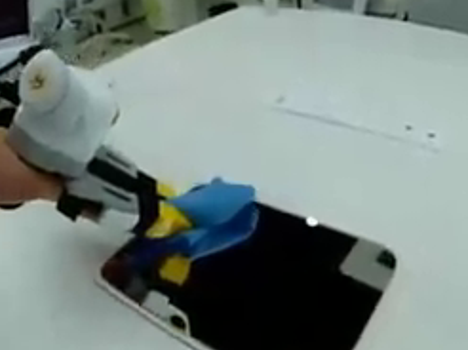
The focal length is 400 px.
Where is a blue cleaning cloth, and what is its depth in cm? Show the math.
Pixel: (221, 212)
Edges: (182, 195), (205, 256)
Size in pixels = √((205 - 182)² + (256 - 195)²) = 65 px
True size ≈ 5.9 cm
Depth = focal length · true size / size in pixels = 400 · 5.9 / 65 = 36.3 cm
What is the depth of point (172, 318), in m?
0.306
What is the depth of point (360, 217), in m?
0.362
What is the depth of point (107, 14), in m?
4.119
